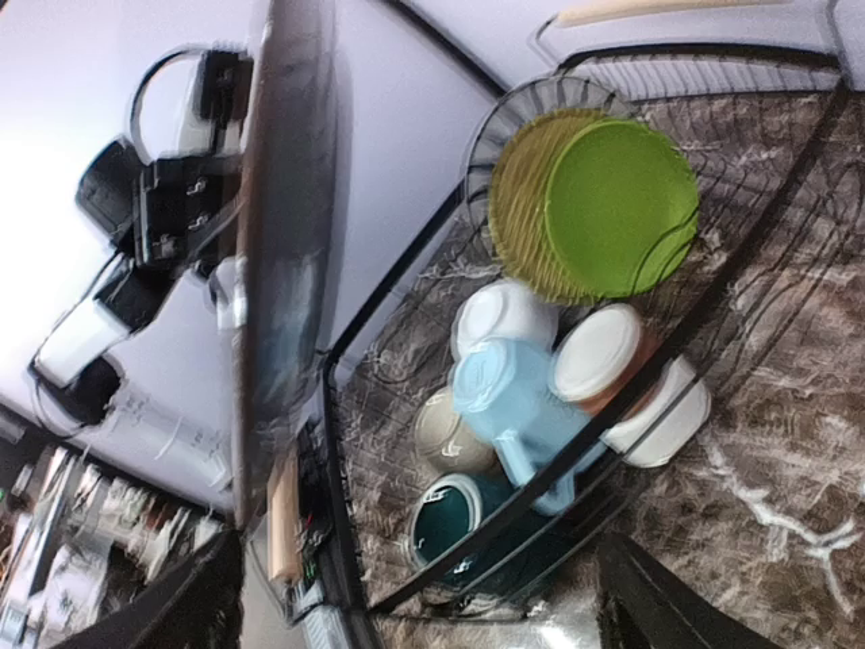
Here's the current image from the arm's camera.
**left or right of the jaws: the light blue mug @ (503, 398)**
Right.

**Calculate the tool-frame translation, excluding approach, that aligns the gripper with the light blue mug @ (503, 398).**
2.0 inches to the right, 3.0 inches down.

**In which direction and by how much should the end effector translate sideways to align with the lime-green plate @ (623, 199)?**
6.7 inches to the right.

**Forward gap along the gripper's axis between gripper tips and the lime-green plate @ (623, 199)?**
12.1 inches.

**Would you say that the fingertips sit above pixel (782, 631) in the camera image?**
Yes.

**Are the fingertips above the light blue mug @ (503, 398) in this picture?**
No.

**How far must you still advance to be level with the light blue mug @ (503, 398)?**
6.9 inches.

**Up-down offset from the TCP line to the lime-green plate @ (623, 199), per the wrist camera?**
1.2 inches up.

